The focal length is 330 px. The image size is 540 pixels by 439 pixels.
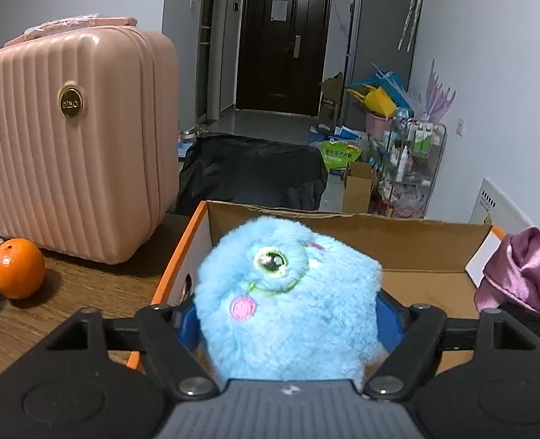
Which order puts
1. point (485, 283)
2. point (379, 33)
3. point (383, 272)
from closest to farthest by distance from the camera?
point (485, 283) < point (383, 272) < point (379, 33)

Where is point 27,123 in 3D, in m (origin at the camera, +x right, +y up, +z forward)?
(-0.231, 0.087, 0.235)

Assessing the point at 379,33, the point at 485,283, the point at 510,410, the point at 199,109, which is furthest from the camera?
the point at 199,109

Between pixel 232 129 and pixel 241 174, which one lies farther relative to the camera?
pixel 232 129

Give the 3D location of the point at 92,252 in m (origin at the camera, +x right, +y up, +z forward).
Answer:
(-0.182, -0.034, 0.298)

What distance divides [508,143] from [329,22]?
3658 millimetres

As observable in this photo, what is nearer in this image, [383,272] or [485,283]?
[485,283]

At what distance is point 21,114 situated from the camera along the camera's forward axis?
23.1 centimetres

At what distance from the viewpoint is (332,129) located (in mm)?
2954

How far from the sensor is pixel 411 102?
1900 millimetres

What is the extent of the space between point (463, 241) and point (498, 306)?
0.20 m

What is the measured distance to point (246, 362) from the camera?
0.340 ft

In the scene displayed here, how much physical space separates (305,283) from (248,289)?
0.072 ft

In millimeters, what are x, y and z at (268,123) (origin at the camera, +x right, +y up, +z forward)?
(-34, 1220, 4033)

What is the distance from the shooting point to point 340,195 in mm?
2160

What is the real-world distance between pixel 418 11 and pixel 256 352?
2.92 metres

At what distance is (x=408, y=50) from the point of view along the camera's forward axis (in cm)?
230.0

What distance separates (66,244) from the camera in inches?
11.77

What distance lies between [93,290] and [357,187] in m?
1.78

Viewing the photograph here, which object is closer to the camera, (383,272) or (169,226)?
(383,272)

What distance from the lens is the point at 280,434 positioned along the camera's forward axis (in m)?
0.05

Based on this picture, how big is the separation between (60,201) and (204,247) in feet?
0.51

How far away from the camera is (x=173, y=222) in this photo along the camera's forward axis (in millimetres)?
410
